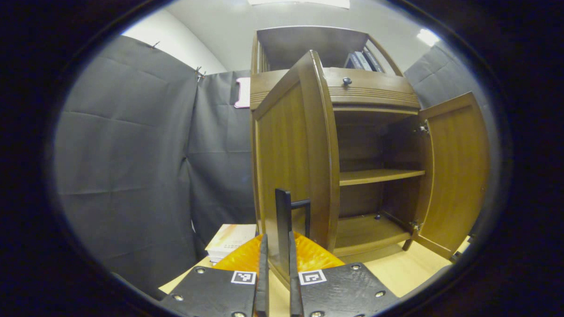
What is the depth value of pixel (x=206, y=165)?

~1025 mm.

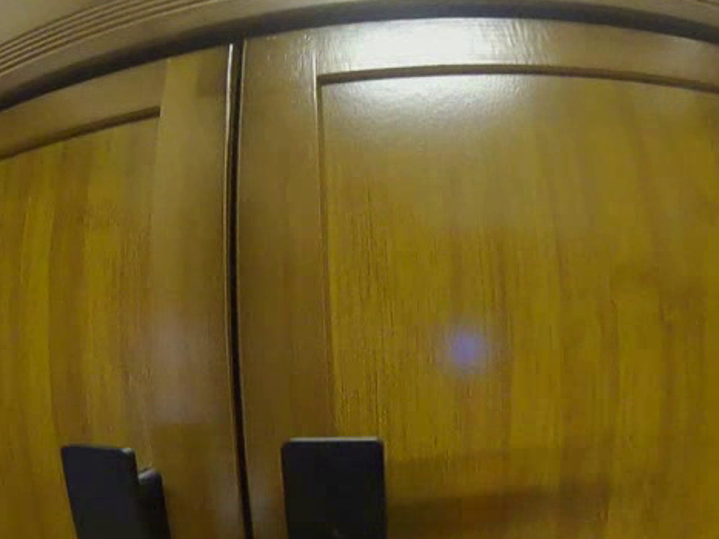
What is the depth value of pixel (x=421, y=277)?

~168 mm.

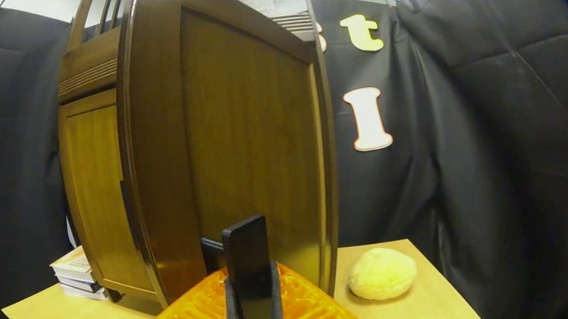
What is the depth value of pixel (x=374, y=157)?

~1067 mm.

